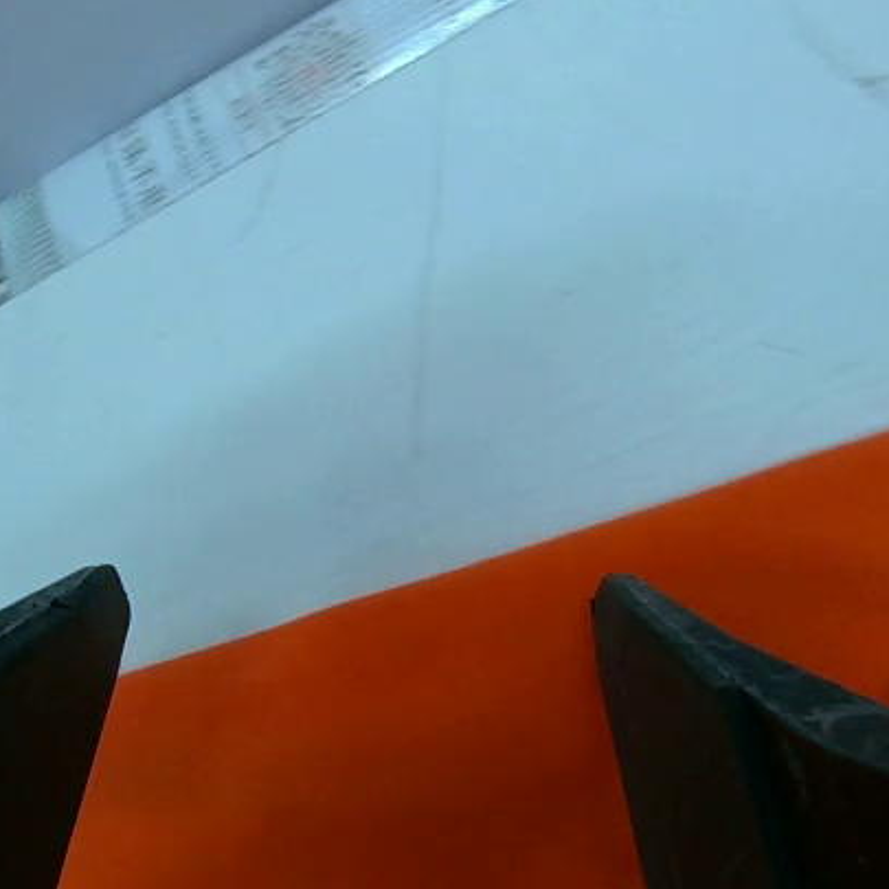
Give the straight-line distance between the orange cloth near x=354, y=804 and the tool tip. 49 mm
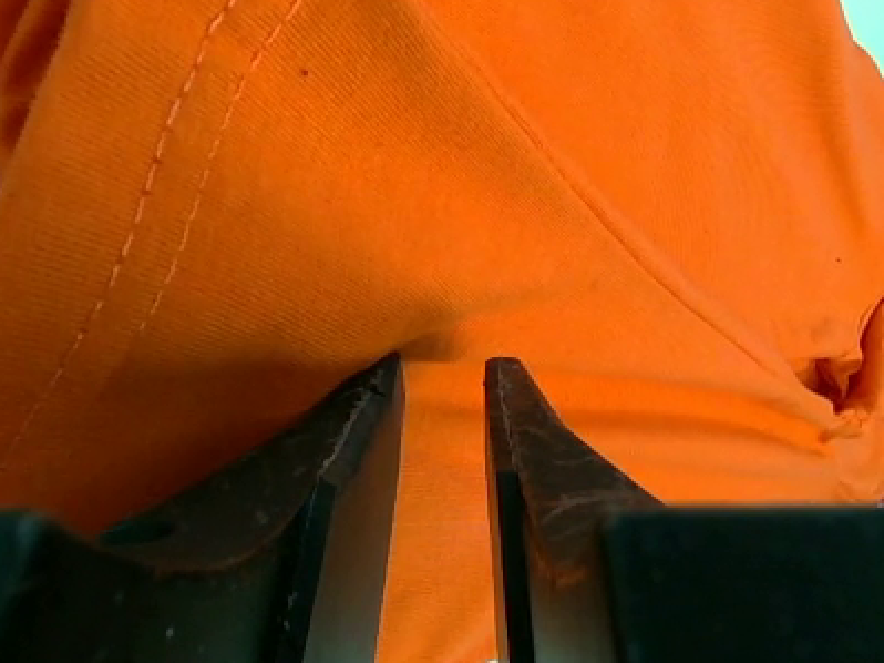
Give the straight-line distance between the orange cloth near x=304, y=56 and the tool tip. 61 mm
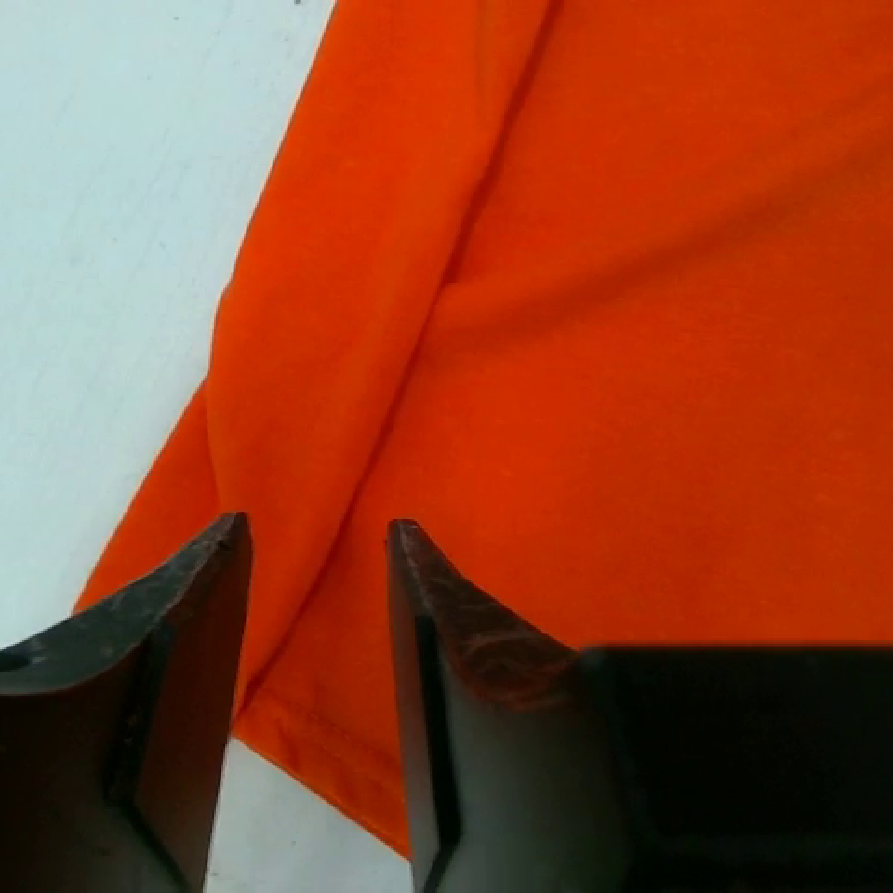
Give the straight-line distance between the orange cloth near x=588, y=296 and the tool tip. 96 mm
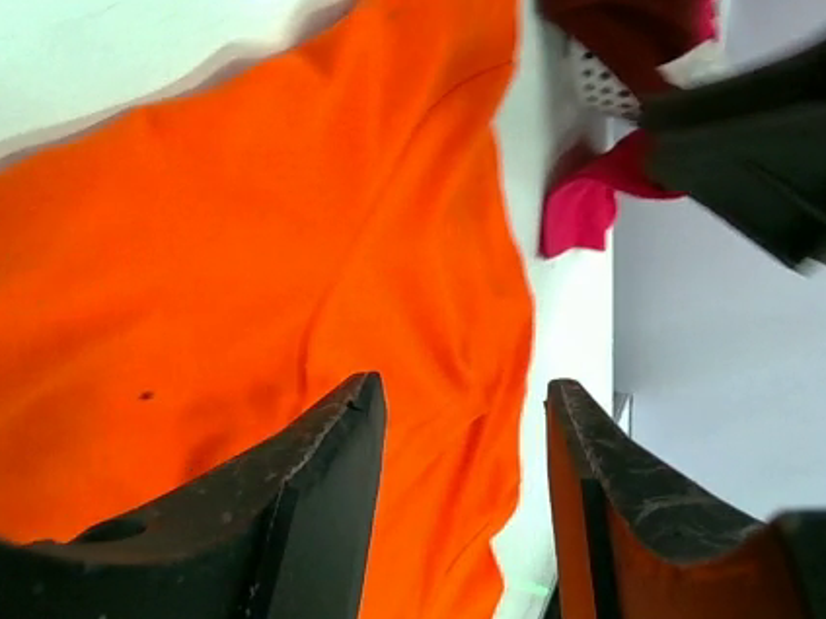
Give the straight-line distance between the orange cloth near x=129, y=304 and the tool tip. 85 mm
